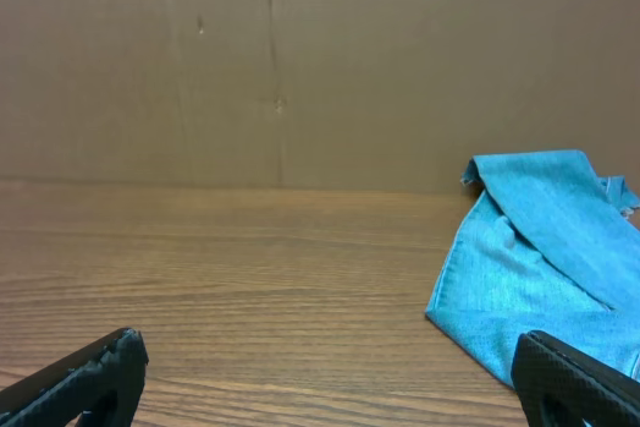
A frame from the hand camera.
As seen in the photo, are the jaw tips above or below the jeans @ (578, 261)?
below

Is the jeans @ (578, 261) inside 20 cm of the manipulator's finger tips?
no

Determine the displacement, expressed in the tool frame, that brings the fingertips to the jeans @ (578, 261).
27.7 cm to the right / 16.8 cm down / 30.5 cm forward

